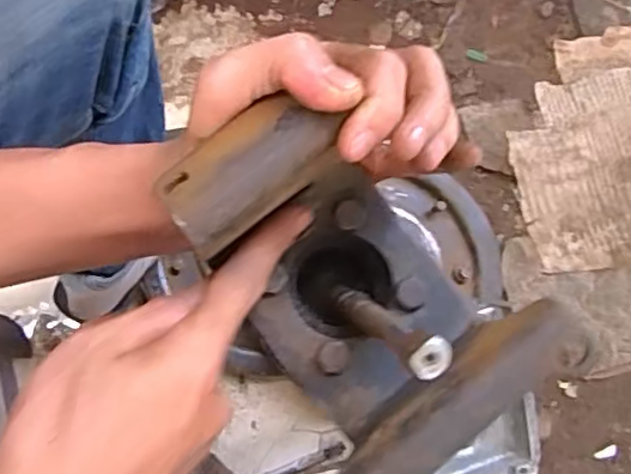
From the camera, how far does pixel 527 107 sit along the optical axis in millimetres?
898

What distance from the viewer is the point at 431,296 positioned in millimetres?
309

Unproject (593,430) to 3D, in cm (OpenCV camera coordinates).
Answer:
(32.0, 22.6, 80.8)

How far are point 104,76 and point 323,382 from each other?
229 millimetres

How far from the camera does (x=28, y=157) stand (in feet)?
0.971

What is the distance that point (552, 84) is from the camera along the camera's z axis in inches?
35.62

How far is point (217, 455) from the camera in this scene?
2.485 feet

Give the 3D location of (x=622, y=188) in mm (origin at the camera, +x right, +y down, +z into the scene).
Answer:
(376, -58, 871)

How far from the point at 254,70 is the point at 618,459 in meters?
0.735

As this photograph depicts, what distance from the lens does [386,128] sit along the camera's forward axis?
0.251m

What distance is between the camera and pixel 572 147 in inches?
34.53

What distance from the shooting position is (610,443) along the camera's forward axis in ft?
2.637

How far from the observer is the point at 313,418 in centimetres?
78.2

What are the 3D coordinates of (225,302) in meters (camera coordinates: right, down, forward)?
(-0.036, 0.026, 0.264)
